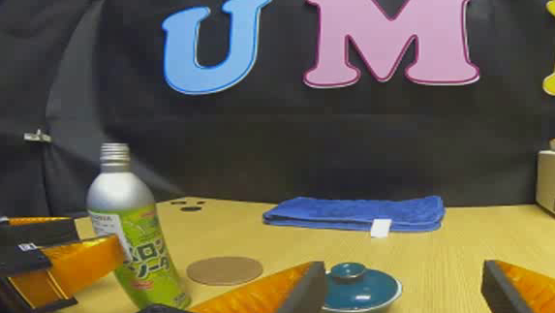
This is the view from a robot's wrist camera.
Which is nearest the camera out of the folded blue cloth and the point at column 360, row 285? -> point at column 360, row 285
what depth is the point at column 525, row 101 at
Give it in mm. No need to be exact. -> 441
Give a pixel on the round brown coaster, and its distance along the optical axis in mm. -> column 225, row 269, 354 mm
